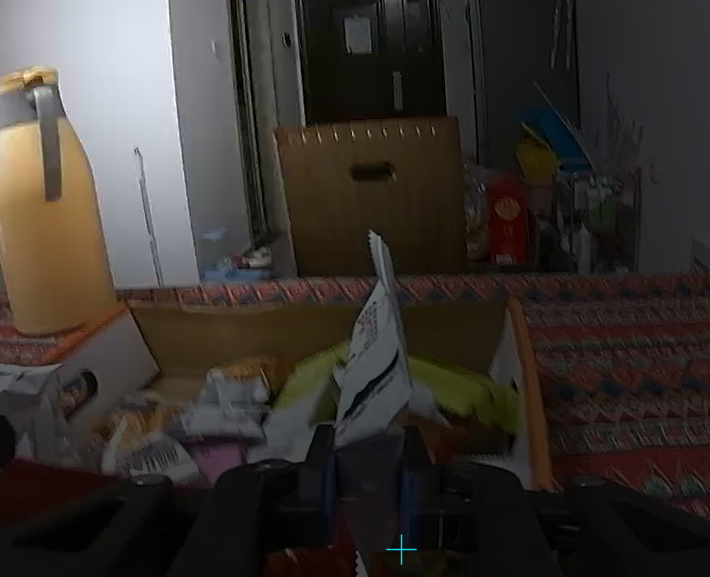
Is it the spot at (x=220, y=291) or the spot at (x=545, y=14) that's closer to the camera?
the spot at (x=220, y=291)
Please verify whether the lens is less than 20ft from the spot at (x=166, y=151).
yep
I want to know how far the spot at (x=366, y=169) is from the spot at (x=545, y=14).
6.9ft
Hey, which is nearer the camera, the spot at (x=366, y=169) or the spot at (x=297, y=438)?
the spot at (x=297, y=438)
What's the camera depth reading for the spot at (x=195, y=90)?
9.5ft
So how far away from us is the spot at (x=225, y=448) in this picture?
1.1ft
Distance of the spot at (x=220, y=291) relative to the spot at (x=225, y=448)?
1.2ft
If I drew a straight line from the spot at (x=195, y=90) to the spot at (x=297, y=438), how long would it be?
9.6ft
